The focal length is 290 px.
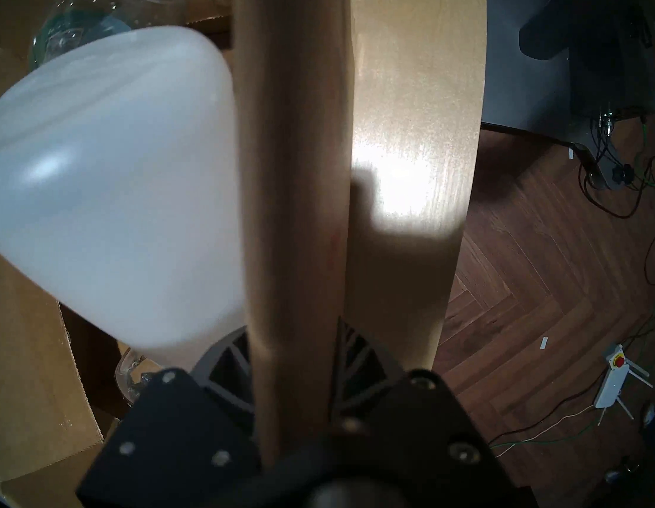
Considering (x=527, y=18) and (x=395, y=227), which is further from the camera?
(x=527, y=18)

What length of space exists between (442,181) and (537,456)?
163.8cm

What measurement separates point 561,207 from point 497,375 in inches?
25.55

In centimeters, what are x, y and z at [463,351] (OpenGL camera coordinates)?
(49.8, -35.6, -103.4)

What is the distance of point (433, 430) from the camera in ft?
0.211

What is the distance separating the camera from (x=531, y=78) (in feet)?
2.373

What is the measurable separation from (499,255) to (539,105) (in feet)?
1.581

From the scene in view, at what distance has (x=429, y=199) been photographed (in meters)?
0.183

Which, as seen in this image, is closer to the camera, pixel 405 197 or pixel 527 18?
pixel 405 197

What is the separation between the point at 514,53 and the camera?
713mm

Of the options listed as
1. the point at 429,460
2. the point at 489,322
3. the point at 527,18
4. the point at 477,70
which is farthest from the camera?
the point at 489,322

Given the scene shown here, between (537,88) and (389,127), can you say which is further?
(537,88)

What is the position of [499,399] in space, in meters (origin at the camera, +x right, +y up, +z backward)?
(0.688, -0.575, -1.073)

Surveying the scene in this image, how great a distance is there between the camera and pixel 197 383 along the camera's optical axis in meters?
0.075

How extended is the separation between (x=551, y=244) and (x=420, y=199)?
1.021 m

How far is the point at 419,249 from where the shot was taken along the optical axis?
190mm

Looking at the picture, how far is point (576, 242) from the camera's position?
2.980 ft

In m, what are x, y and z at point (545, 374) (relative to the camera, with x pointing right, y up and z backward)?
(0.869, -0.479, -1.040)

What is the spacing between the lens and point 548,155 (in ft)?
2.770

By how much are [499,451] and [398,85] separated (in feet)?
5.036

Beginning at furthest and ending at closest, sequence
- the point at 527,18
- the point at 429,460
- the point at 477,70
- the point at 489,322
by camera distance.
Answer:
the point at 489,322 → the point at 527,18 → the point at 477,70 → the point at 429,460

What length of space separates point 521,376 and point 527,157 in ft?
2.664

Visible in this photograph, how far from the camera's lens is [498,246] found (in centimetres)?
94.0
